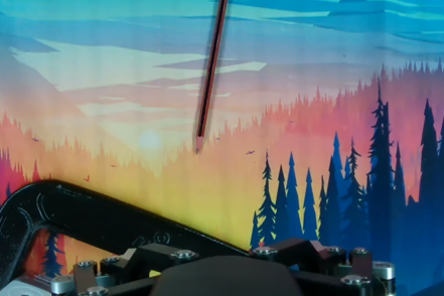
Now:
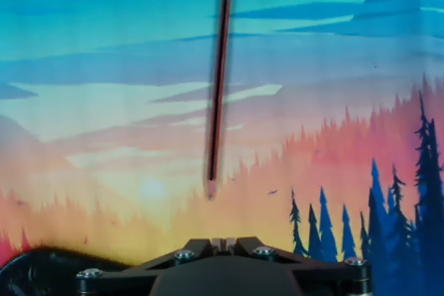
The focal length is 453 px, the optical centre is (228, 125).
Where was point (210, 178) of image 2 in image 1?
[199, 136]
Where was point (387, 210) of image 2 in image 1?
[343, 176]
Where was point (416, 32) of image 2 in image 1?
[380, 30]
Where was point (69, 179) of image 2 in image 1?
[79, 125]
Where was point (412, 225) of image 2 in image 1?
[363, 190]
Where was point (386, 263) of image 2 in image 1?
[339, 220]
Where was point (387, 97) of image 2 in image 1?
[351, 81]
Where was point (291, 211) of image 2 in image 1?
[264, 170]
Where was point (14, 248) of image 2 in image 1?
[26, 178]
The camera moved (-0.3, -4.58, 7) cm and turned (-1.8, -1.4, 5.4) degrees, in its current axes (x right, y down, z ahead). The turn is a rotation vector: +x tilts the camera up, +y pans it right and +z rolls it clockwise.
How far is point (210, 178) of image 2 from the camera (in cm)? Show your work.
In image 1: (199, 136)
Lens distortion: small
Corrected for the turn = (199, 136) rotated by (1.8, 1.4, -5.4) degrees = (211, 124)
Parallax in y = 124 - 178 = -54 px
Pixels from centre = 124 - 125 = -1 px
Depth = (focal length * move down - pixels from centre * move ahead) / parallax = (453 * (-4.58) - (-1) * 7) / (-54) = (-2074.74 - (-7)) / (-54) = -2067.74 / (-54) = 38.3 cm
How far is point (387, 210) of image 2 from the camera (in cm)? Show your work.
In image 1: (343, 176)
Lens distortion: small
Corrected for the turn = (343, 176) rotated by (1.8, 1.4, -5.4) degrees = (358, 150)
Parallax in y = 150 - 210 = -60 px
Pixels from centre = 150 - 125 = 25 px
Depth = (focal length * move down - pixels from centre * move ahead) / parallax = (453 * (-4.58) - 25 * 7) / (-60) = (-2074.74 - 175) / (-60) = -2249.74 / (-60) = 37.5 cm
